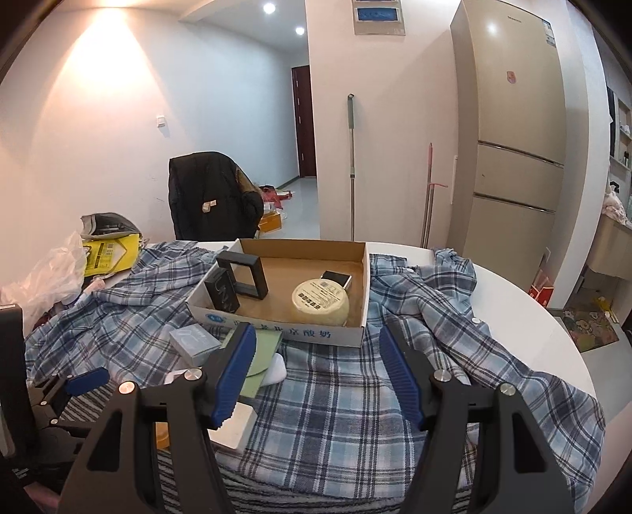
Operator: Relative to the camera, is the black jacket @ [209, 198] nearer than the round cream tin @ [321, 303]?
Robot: Nope
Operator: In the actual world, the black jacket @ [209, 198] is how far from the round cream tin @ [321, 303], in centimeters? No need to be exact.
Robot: Around 138 cm
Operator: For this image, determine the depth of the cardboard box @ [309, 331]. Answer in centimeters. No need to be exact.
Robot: Around 27 cm
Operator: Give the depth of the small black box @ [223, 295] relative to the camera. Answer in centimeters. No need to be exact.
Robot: Around 31 cm
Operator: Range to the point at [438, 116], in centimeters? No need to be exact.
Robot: Around 115 cm
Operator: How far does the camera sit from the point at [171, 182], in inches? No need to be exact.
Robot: Around 52 in
